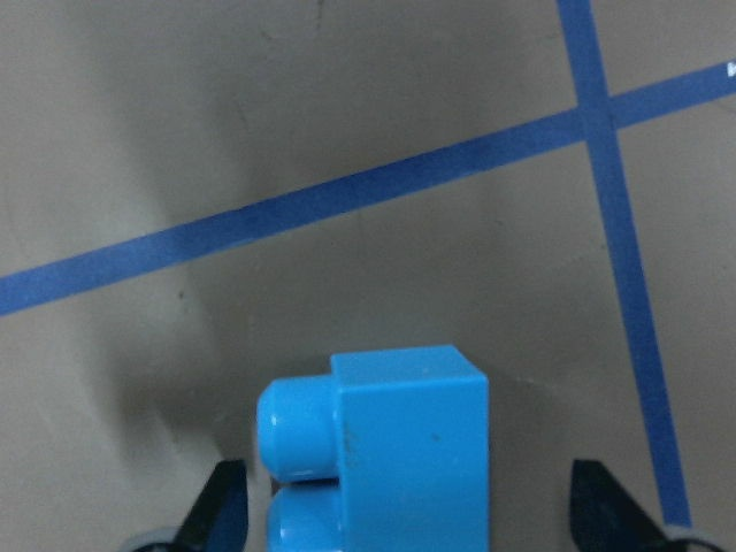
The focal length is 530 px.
The nearer to the camera, of point column 708, row 36 and the brick seen at column 391, row 450, is the brick seen at column 391, row 450.
The distance from the camera to point column 464, row 434 is 0.134 m.
The depth of point column 283, row 63 is 0.145 m.
Along the camera's viewing axis, point column 121, row 514 is 0.156 m out.
From the viewpoint of this photo, point column 90, row 454 is 0.152 m away.
Point column 150, row 284 lies at roughly 0.148 m from the camera.
